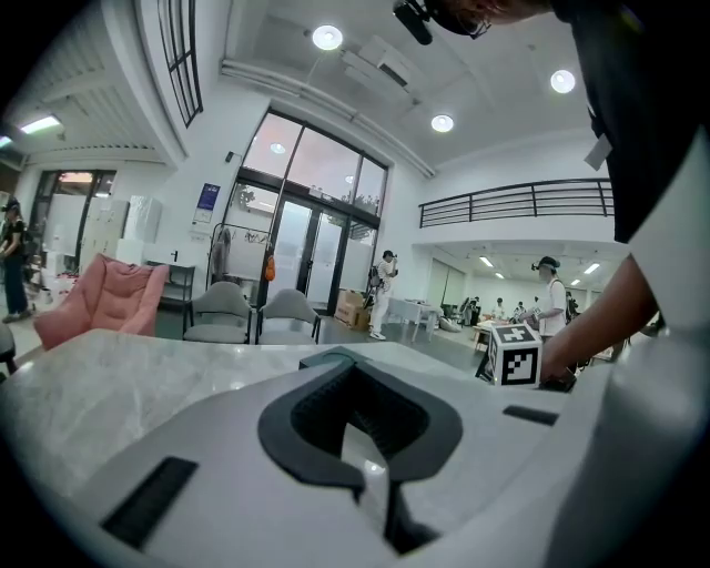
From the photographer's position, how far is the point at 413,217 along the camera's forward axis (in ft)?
15.645

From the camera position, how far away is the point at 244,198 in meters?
2.665

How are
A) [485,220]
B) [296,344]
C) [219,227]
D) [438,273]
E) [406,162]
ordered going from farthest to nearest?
[438,273] > [406,162] > [485,220] > [219,227] > [296,344]

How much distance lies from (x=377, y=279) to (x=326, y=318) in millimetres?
1503

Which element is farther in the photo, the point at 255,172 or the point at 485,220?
the point at 485,220

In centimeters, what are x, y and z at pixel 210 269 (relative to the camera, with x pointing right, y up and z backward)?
(-242.5, 20.9, -233.0)

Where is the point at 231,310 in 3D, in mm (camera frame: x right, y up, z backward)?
(-1038, -245, -1232)

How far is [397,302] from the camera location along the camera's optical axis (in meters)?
3.799

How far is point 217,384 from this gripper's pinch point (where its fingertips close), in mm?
406

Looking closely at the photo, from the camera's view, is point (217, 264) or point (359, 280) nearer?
point (217, 264)

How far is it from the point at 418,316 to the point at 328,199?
3.195 metres

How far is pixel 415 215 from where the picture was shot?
481.4 centimetres

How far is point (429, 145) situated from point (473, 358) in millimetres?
5514

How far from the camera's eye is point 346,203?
3816mm

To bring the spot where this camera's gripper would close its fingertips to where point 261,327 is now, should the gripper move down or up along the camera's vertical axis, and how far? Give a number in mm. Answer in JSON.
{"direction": "down", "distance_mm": 335}

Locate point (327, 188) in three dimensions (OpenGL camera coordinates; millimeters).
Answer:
(-596, 2159, -3561)

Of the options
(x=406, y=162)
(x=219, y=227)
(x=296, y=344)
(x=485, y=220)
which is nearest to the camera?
(x=296, y=344)

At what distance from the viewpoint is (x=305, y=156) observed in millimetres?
3166

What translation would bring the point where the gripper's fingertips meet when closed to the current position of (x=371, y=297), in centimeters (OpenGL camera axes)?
(36.1, -29.8, -341.6)

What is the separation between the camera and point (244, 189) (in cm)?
263.1

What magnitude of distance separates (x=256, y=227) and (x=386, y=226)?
307.2 centimetres

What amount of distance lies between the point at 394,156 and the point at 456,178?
6.191 ft

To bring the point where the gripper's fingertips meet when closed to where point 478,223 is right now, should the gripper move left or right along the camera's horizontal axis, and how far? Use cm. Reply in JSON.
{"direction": "right", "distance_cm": 296.3}

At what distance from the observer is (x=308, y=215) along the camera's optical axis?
3.434 metres

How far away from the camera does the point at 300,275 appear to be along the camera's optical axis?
351.9 centimetres

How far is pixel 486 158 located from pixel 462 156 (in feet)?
2.486

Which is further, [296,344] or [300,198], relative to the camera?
[300,198]
